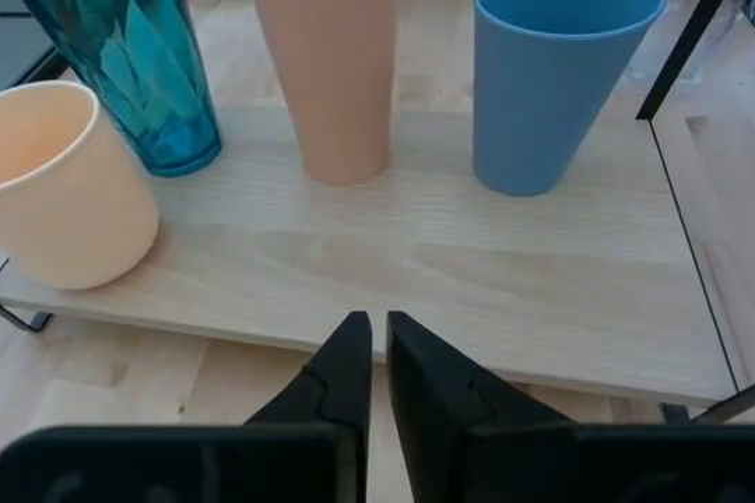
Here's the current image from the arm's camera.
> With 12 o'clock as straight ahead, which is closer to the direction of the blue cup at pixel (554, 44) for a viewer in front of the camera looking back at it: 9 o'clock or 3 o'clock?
9 o'clock.
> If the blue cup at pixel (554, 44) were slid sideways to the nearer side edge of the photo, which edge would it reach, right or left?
Right.
